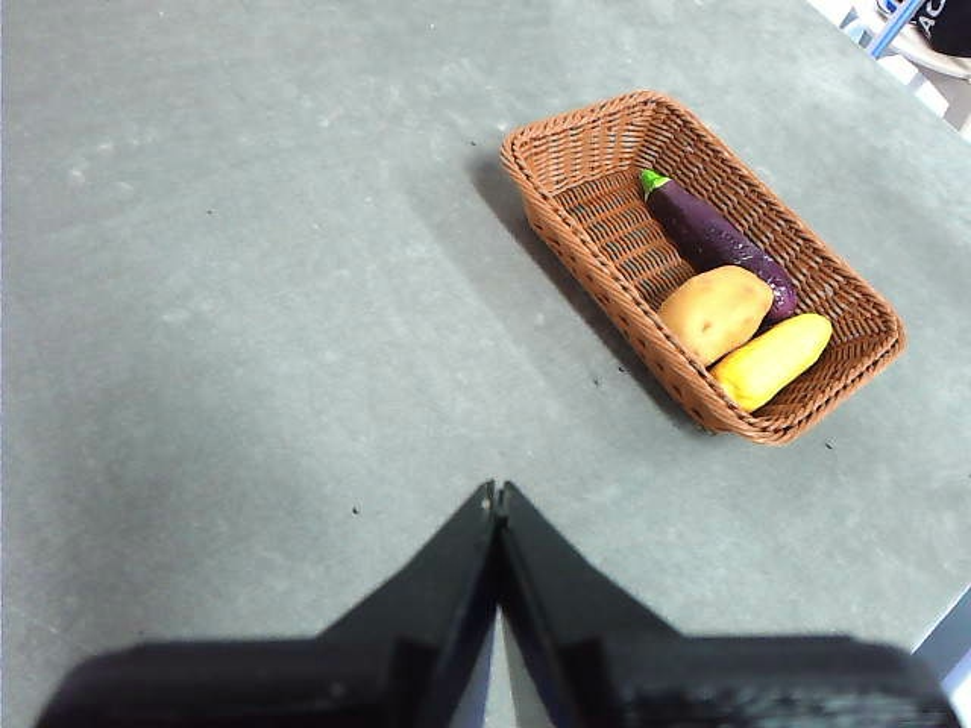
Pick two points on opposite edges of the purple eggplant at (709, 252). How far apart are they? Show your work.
Actual size ≈ 4.3 cm
Opposite edges: (695, 269), (732, 225)
Apparent size = √((732 − 695)² + (269 − 225)²) = 57 px
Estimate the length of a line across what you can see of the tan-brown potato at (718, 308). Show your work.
Actual size ≈ 5.6 cm
Opposite edges: (690, 280), (748, 337)
Apparent size = √((748 − 690)² + (337 − 280)²) = 81 px
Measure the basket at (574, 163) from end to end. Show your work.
Actual size ≈ 29.2 cm
Opposite edges: (549, 120), (835, 405)
Apparent size = √((835 − 549)² + (405 − 120)²) = 404 px
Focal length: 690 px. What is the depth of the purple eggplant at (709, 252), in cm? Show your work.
Distance = focal length × actual size ÷ apparent size = 690 × 4.3 ÷ 57 = 52.1 cm
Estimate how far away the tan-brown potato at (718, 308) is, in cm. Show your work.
Distance = focal length × actual size ÷ apparent size = 690 × 5.6 ÷ 81 = 47.7 cm
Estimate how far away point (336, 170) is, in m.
0.537
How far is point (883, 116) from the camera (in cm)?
80.1
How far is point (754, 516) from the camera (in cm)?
46.5
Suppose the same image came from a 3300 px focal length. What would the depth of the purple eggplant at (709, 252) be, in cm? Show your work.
Distance = focal length × actual size ÷ apparent size = 3300 × 4.3 ÷ 57 = 248.9 cm
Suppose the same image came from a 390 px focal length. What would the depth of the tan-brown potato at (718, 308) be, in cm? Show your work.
Distance = focal length × actual size ÷ apparent size = 390 × 5.6 ÷ 81 = 27.0 cm
